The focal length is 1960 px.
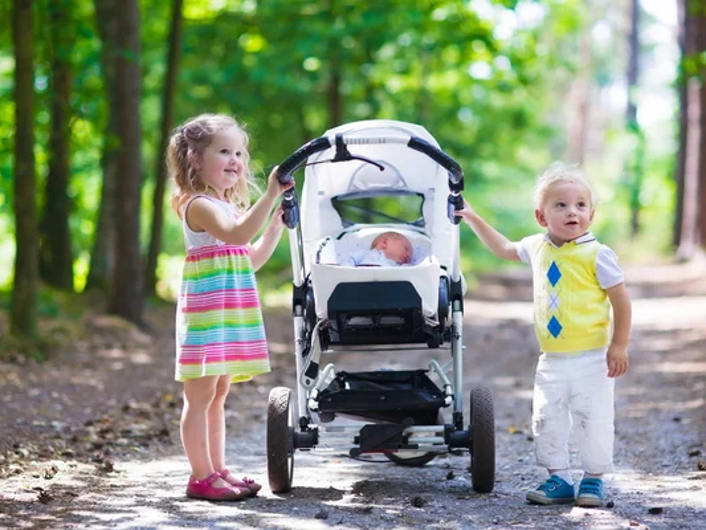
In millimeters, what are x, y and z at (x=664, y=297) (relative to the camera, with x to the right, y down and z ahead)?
(5560, 580, 35019)

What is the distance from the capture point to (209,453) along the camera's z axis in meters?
9.89

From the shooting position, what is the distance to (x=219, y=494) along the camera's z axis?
952 cm

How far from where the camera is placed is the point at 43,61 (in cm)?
2557

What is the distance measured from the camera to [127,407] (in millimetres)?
15227

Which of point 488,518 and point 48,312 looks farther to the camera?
point 48,312

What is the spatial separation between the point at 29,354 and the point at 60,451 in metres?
6.49

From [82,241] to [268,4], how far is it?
16.0 m

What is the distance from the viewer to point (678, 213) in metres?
55.4

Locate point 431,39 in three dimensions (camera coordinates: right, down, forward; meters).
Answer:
(1.41, -4.06, 35.25)

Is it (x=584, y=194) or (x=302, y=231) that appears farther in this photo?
(x=302, y=231)

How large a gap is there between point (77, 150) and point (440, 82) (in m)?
20.1

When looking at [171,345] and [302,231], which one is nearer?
[302,231]

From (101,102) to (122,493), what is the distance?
1749 cm

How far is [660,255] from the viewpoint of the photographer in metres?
57.7

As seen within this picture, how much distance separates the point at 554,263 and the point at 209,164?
1.75 meters

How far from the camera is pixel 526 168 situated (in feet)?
175

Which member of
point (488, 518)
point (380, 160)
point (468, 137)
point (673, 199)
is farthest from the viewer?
point (673, 199)

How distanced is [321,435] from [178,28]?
17.2 metres

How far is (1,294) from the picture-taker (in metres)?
27.8

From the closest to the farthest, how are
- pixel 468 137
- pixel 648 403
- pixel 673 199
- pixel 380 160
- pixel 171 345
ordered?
pixel 380 160, pixel 648 403, pixel 171 345, pixel 468 137, pixel 673 199

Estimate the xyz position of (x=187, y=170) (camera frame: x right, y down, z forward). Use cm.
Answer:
(-82, -47, 974)

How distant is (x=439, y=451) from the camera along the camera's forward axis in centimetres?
991
